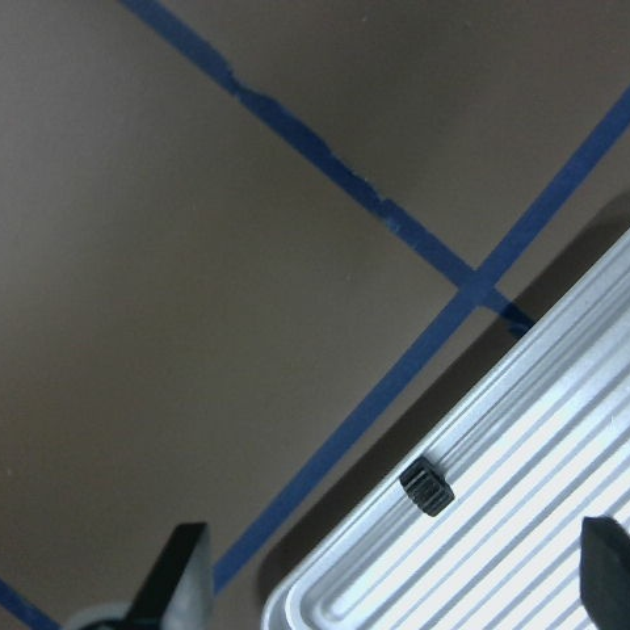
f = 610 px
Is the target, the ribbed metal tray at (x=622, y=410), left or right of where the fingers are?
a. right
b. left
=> a
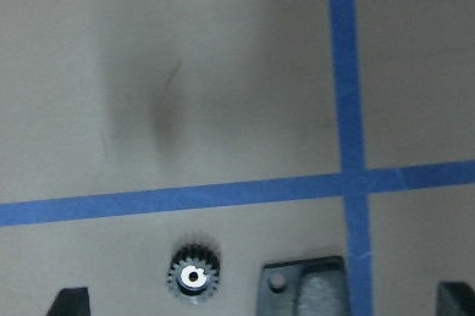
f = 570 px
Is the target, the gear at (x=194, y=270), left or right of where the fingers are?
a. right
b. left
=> b
